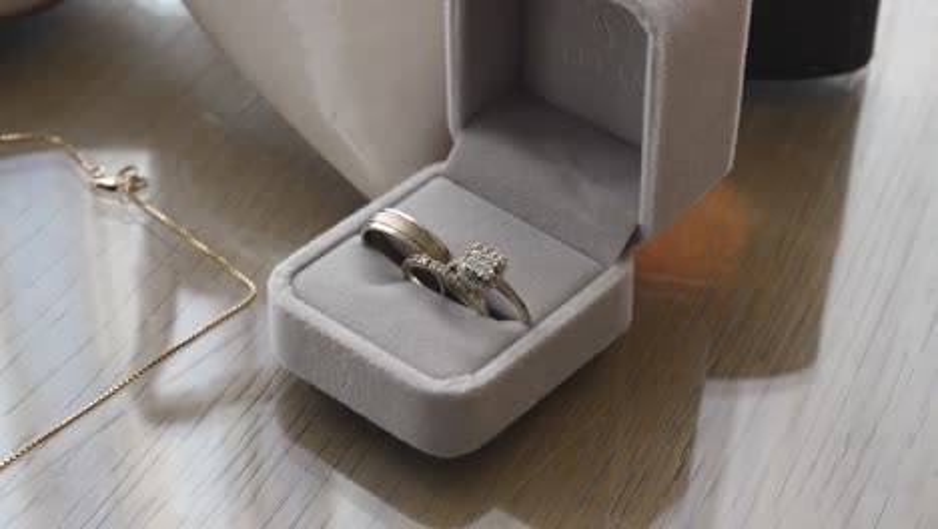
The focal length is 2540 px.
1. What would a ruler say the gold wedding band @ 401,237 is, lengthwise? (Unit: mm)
19 millimetres or so.
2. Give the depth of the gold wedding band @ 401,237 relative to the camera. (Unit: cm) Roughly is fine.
51 centimetres or so.
